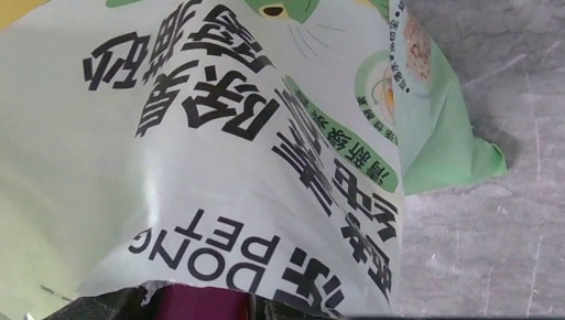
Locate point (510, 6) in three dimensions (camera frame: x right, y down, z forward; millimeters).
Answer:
(112, -76, 255)

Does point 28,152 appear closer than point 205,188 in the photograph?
No

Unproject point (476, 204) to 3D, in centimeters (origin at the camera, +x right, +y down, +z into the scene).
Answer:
(11.3, 2.7, 29.5)

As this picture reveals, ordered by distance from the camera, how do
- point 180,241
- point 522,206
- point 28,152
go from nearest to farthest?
point 180,241, point 28,152, point 522,206

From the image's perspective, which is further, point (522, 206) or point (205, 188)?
point (522, 206)

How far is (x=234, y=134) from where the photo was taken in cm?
11.7

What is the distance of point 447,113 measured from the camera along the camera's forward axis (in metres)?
0.257

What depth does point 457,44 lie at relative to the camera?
0.272 m

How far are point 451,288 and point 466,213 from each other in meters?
0.056

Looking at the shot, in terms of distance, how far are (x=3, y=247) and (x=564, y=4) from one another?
261mm

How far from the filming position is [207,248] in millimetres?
103

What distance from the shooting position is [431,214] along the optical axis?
1.018ft

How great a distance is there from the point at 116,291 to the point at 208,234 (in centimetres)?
2.3

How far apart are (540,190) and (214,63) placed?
0.722 ft

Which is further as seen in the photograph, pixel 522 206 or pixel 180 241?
pixel 522 206

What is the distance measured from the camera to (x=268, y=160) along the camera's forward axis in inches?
4.55

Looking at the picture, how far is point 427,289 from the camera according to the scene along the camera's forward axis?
329mm

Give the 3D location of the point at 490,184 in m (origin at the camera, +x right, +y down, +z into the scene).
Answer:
(0.118, 0.015, 0.287)

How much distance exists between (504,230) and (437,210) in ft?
0.125

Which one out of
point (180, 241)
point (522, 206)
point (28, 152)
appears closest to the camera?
point (180, 241)

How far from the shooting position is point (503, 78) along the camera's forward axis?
0.875 feet

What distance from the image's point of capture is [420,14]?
0.275m
